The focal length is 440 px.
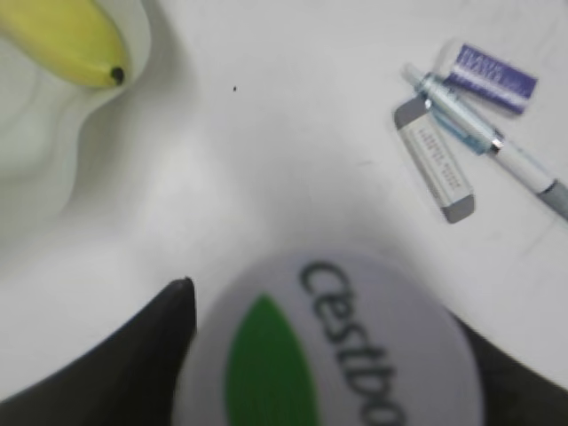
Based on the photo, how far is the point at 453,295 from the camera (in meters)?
0.223

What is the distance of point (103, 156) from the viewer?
8.50 inches

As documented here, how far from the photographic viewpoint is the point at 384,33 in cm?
22.3

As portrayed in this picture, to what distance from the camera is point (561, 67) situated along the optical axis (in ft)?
0.746

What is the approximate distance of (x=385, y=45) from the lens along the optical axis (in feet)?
0.732

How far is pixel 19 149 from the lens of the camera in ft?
0.697

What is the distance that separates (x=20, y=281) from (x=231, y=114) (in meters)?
0.130

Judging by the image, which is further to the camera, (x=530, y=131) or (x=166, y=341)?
(x=530, y=131)

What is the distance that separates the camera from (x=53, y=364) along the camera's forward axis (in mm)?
213

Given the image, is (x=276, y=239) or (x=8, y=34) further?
(x=276, y=239)

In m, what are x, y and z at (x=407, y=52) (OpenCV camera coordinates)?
(0.063, -0.073, 0.224)

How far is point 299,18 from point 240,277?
0.134 metres

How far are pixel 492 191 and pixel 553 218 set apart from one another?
35 mm

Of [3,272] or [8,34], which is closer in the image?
[8,34]

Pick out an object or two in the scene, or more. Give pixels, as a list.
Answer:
- white cap (337, 347)

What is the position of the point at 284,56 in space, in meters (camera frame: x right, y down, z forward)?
(0.000, -0.070, 0.221)

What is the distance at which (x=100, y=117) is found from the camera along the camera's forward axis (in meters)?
0.216
